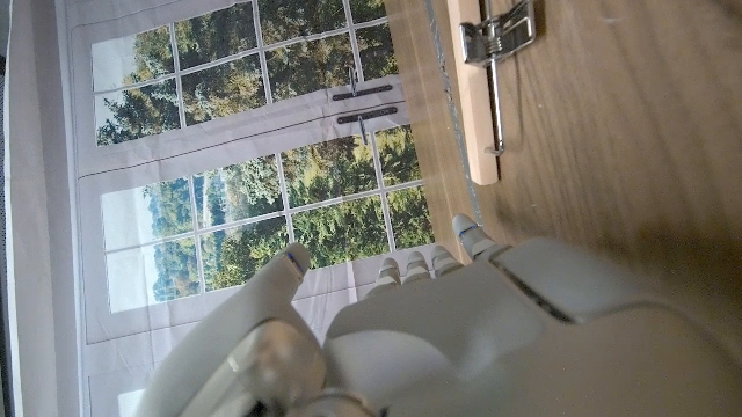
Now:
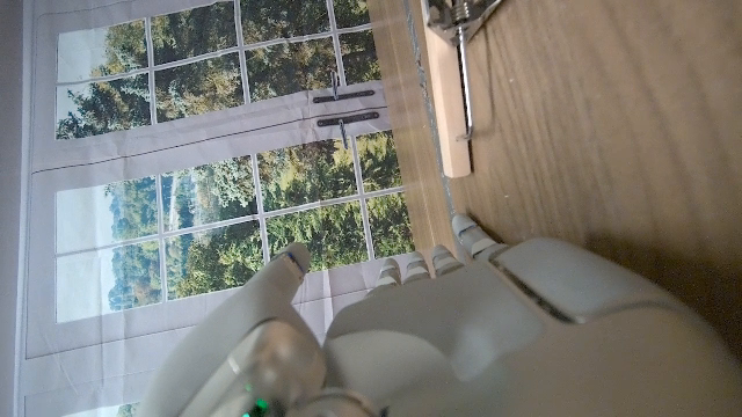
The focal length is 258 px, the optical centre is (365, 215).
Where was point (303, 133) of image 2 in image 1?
[323, 131]
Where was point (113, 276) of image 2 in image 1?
[155, 270]
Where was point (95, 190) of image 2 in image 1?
[135, 192]
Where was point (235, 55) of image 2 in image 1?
[256, 56]
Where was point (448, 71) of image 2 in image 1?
[477, 89]
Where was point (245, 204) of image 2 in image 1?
[271, 201]
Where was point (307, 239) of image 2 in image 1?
[331, 233]
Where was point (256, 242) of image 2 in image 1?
[284, 237]
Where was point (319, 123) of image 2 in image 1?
[339, 120]
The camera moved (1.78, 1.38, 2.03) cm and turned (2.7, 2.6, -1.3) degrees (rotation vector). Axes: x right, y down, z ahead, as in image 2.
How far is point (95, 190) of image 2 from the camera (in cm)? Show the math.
In image 1: (135, 192)
Lens distortion: small
Without the rotation = (135, 192) rotated by (-2.7, -2.6, 1.3) degrees = (114, 198)
Parallax in x = 114 - 95 = 19 px
Pixels from centre = 114 - 365 = -251 px
Depth = (focal length * move right - pixels from centre * move ahead) / parallax = (258 * 1.78 - (-251) * 2.03) / 19 = (459.24 - (-509.53)) / 19 = 968.77 / 19 = 51.0 cm
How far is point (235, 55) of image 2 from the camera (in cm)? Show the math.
In image 1: (256, 56)
Lens distortion: small, but non-square pixels can throw off triangulation
Depth by eye: about 54.8 cm
